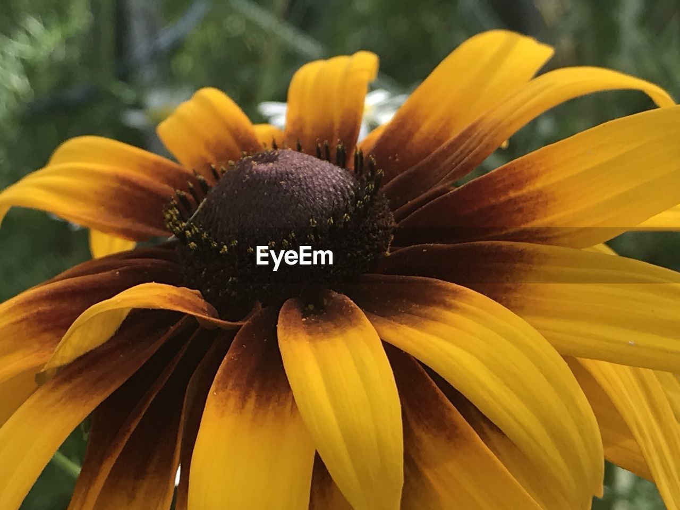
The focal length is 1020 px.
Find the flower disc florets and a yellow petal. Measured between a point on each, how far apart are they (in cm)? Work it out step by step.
Flower disc florets: pixel (282, 223), depth ≈ 10.5 cm
Yellow petal: pixel (509, 124), depth ≈ 10.3 cm
Gap across the image ≈ 2.5 cm
Depth gap = 10.5 - 10.3 = 0.2 cm
Total distance = sqrt(gap across the image^2 + depth gap^2) = sqrt(2.5^2 + 0.2^2) = 2.5 cm
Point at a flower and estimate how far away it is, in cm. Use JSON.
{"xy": [371, 117], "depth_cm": 19.5}
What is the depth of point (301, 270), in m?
0.103
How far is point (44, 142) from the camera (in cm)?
25.4
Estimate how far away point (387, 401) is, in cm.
8.2
